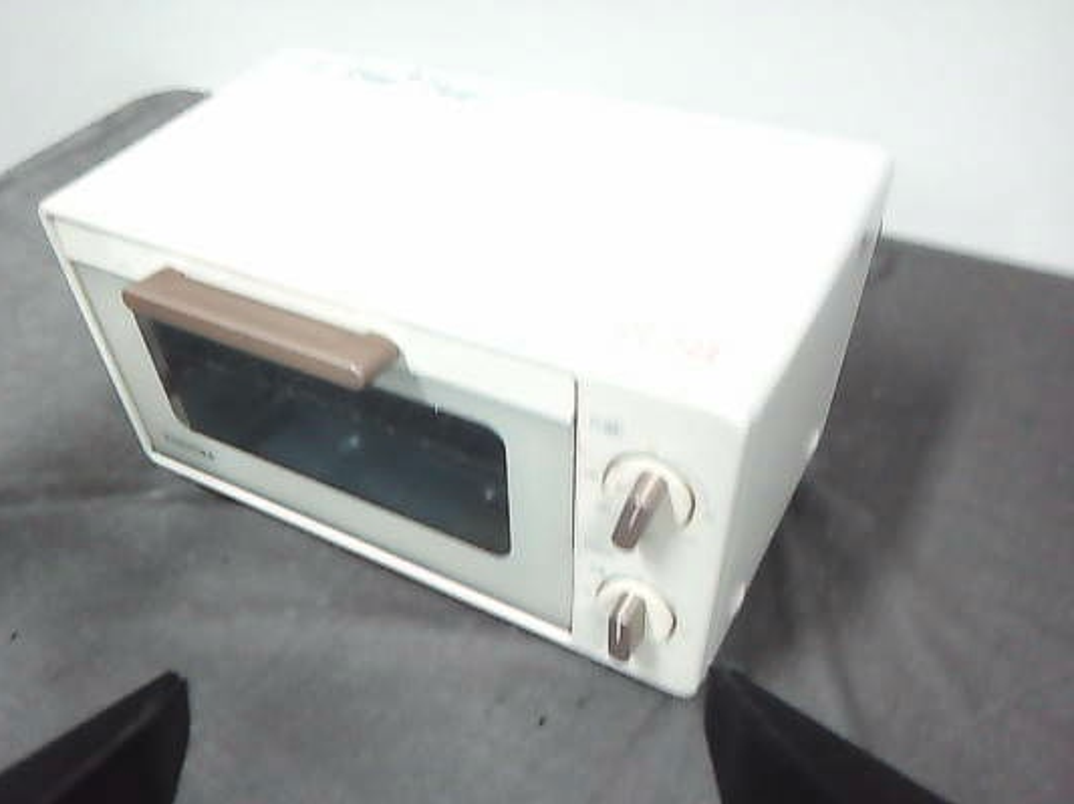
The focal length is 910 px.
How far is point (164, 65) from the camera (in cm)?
100.2
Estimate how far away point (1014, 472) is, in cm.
55.0
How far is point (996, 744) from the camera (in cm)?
43.2
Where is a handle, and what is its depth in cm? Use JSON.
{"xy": [345, 357], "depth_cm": 37.4}
